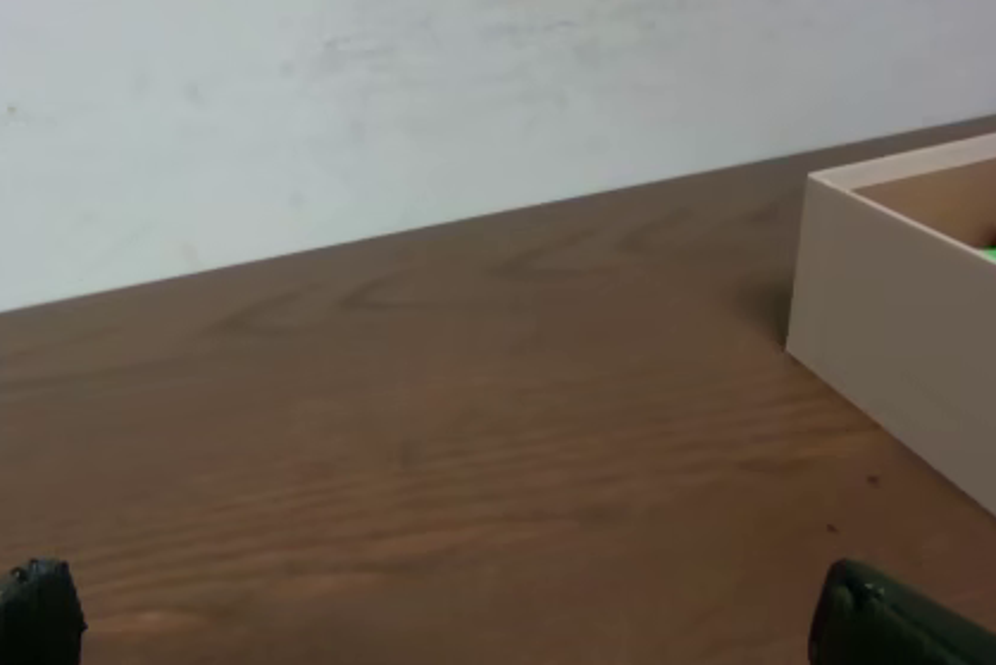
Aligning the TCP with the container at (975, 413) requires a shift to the right.
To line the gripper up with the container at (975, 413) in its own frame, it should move 216 mm to the right and 92 mm down.
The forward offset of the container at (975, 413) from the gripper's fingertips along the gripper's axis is 188 mm.
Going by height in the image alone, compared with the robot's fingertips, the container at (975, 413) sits higher.
